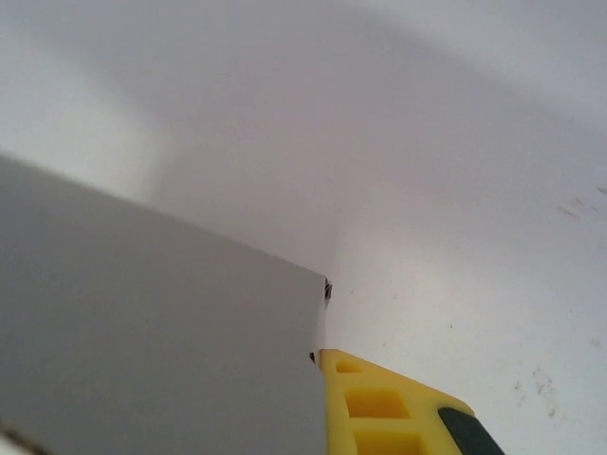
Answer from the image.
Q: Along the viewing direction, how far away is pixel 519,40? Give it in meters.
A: around 0.26 meters
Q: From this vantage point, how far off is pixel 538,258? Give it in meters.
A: around 0.24 meters
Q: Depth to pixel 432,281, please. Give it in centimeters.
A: around 24 centimeters
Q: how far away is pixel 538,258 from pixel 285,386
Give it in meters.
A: around 0.23 meters
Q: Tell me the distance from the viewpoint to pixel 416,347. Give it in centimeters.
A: around 23 centimeters
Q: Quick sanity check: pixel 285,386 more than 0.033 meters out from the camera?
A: yep
